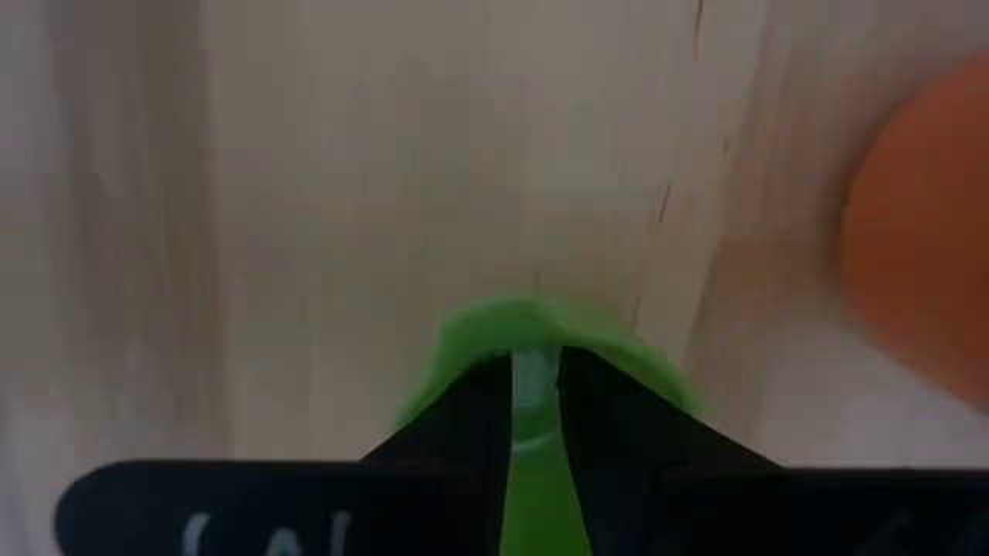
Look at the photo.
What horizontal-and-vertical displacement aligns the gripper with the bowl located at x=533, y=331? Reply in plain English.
The sideways and vertical offset from the gripper's axis to the bowl located at x=533, y=331 is 0.1 inches left and 0.3 inches up.
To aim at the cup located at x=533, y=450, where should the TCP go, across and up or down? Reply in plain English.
Centering the claw on the cup located at x=533, y=450 means moving it 0.1 inches left and 0.8 inches down.
